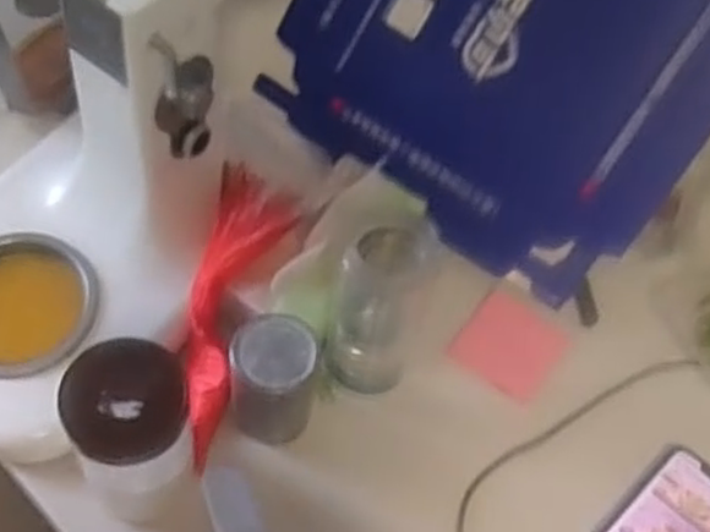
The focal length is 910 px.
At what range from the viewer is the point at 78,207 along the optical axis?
29.33 inches

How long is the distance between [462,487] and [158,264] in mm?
297

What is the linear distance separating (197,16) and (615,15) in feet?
1.083

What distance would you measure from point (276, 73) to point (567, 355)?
37.6 centimetres

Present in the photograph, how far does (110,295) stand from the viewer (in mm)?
721

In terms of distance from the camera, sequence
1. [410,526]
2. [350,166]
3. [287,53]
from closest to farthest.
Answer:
[410,526] → [350,166] → [287,53]

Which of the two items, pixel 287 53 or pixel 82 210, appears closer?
pixel 82 210

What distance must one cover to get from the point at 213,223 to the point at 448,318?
21.8 cm

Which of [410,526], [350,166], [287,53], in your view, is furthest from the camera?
[287,53]

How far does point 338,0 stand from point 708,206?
381 millimetres

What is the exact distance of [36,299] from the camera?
0.718 meters

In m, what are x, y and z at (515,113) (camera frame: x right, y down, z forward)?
(0.133, -0.128, 0.782)

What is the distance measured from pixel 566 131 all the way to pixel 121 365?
414mm

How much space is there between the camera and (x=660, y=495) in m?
0.721

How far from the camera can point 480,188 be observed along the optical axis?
802 mm

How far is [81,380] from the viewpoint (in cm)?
57.9

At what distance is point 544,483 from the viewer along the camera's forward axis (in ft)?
2.366

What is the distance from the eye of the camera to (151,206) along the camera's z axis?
71.5 cm

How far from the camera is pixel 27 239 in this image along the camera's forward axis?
2.404 feet

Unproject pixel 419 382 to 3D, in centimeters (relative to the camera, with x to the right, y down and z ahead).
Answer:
(5.1, 9.6, 76.0)

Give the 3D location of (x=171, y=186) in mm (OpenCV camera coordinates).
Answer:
(-147, -64, 717)

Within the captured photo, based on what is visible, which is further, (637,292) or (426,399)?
(637,292)

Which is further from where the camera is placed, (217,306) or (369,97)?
(369,97)
